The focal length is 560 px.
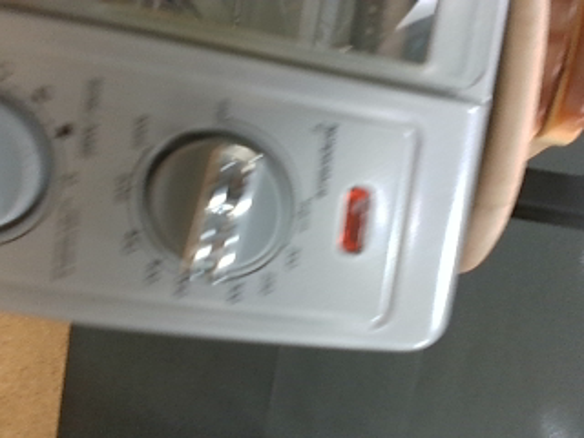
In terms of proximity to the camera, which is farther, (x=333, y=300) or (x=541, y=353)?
(x=541, y=353)

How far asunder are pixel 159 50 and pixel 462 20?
0.282ft

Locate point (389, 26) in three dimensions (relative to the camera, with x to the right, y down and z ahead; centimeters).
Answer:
(2.5, -5.4, 15.8)

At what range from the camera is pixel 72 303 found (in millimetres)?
147

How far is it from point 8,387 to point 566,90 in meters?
0.418

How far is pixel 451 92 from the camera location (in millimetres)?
163

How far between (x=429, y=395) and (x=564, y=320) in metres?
0.132

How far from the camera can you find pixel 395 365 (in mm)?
495

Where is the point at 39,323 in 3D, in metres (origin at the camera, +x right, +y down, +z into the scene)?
(-0.210, 0.086, 0.451)

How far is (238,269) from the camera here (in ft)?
0.489

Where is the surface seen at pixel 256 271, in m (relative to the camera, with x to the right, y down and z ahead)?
(-0.012, 0.015, 0.153)

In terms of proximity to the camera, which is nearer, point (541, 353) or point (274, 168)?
point (274, 168)

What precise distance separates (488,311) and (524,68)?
33.7cm

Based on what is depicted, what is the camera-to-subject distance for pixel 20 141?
0.139m

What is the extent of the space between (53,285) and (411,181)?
0.101 m

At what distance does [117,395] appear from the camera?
20.43 inches

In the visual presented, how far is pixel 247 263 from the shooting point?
0.145 meters

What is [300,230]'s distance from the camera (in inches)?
6.07

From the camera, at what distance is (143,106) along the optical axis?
0.469ft

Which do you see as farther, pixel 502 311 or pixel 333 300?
pixel 502 311

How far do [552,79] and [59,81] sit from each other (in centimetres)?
17.2
